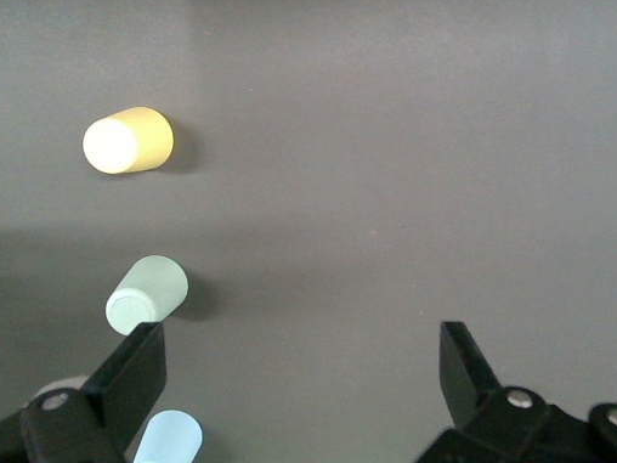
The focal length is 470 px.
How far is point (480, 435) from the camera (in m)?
0.09
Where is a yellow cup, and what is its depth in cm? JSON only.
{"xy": [132, 140], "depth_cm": 48.1}
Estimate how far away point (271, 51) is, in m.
0.55
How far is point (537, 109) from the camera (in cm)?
56.0
